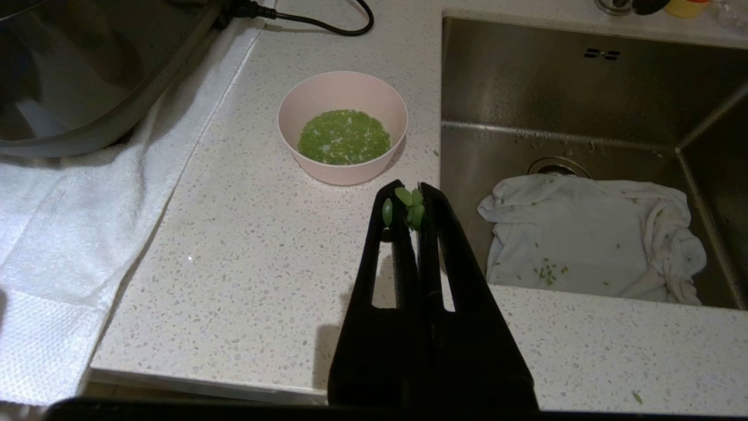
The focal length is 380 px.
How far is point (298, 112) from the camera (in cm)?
37.7
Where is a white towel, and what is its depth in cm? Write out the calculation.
Location: (593, 237)
Opposite edges: (494, 225), (702, 246)
Span in pixels = √((702 - 494)² + (246 - 225)²) = 209 px
True span ≈ 34.0 cm
Distance = focal length · true span / span in pixels = 380 · 34.0 / 209 = 61.8 cm
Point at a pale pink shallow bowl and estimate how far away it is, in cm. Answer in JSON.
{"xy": [336, 89], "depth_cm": 38.9}
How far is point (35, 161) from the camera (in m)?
0.343
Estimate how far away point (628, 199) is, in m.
0.620
